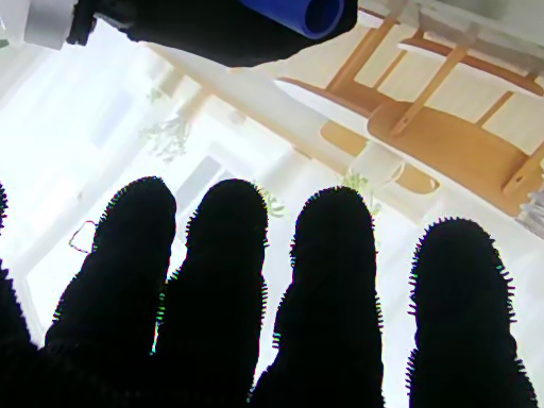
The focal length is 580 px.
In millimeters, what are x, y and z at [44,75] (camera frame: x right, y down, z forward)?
(-372, -209, 894)

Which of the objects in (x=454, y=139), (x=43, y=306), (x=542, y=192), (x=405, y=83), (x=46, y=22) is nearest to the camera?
(x=542, y=192)

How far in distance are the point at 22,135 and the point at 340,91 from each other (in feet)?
1.719

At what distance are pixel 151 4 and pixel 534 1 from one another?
193 millimetres

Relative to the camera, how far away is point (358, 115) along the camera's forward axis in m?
0.613

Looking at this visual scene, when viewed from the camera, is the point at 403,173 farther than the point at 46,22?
Yes

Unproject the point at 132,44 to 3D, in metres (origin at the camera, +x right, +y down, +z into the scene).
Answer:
(-0.209, -0.239, 0.831)

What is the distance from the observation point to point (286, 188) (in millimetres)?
621

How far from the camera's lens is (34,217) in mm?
809

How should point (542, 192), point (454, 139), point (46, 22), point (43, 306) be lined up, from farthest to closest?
point (43, 306)
point (454, 139)
point (46, 22)
point (542, 192)

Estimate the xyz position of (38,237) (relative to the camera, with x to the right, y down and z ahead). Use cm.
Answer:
(-33.2, 4.8, 79.4)

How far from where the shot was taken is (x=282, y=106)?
2.208 feet

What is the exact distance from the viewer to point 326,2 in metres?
0.286

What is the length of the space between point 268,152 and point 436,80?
7.42 inches

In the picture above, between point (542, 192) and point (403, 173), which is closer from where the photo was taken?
point (542, 192)

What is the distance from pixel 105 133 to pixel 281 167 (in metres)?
0.303

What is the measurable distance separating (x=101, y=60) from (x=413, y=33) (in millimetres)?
467

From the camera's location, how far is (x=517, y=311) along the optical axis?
1.564ft

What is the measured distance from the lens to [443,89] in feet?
1.924

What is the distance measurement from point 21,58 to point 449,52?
697 mm

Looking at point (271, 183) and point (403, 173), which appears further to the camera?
point (271, 183)

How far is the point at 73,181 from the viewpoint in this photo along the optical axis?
801 millimetres

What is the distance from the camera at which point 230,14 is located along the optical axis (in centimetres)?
31.1
